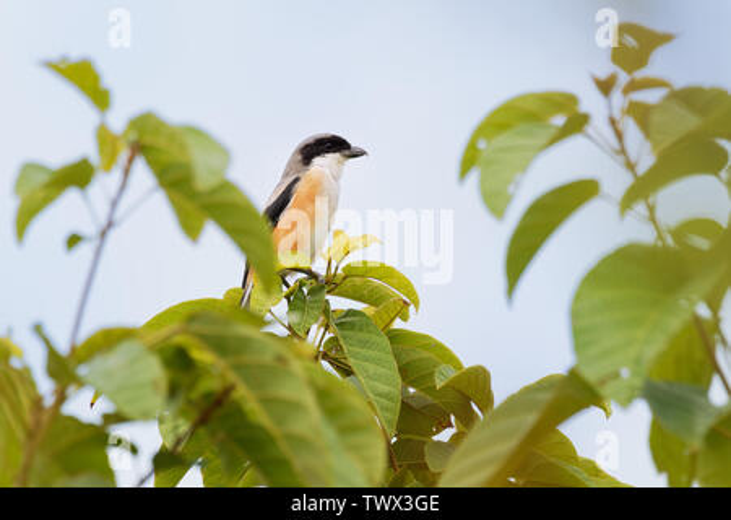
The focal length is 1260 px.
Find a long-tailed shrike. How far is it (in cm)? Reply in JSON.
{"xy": [306, 199], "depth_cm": 87.3}
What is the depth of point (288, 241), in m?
0.83
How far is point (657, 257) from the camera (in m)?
0.42
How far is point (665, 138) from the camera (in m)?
0.43
